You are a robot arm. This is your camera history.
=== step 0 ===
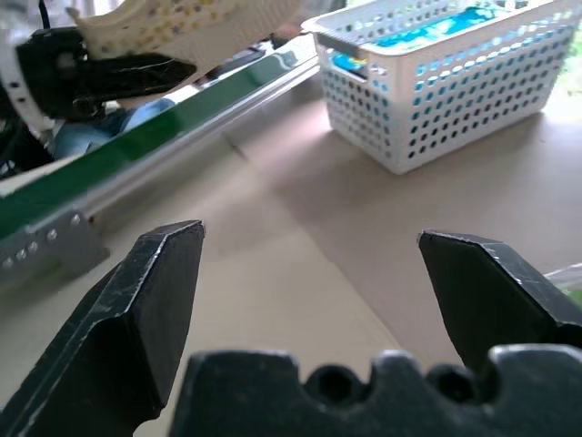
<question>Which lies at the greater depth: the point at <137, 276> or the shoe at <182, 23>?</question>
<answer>The shoe at <182, 23>.</answer>
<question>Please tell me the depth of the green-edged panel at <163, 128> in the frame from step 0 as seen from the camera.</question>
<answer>421 mm.</answer>
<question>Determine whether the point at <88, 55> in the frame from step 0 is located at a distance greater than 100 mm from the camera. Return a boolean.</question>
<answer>True</answer>
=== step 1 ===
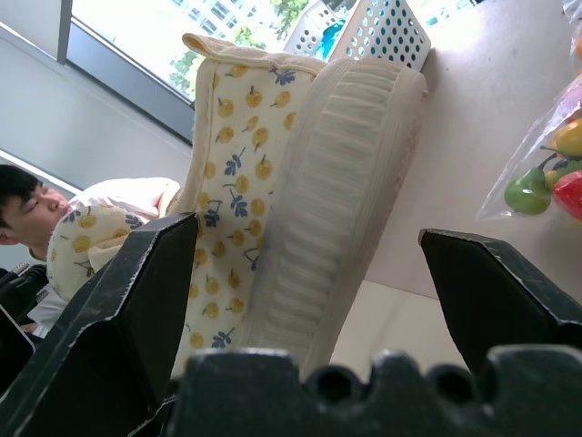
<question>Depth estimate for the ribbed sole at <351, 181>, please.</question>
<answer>93 mm.</answer>
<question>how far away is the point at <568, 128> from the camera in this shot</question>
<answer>238 mm.</answer>
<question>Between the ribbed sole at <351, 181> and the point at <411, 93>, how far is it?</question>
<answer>28 mm.</answer>
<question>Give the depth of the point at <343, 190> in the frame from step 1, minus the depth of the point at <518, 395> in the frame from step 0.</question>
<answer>48 mm.</answer>
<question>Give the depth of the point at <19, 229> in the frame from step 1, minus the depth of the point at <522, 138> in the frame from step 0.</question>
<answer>543 mm.</answer>
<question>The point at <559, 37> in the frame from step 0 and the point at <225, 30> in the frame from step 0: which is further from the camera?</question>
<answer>The point at <559, 37> in the frame from step 0.</answer>
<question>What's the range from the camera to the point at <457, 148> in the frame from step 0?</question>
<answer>408 mm.</answer>
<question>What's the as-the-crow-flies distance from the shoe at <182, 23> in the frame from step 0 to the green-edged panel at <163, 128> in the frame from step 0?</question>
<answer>161 mm.</answer>
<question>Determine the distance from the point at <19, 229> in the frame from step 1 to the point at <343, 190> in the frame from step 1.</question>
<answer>1123 mm.</answer>
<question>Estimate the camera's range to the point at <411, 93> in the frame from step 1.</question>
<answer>94 mm.</answer>
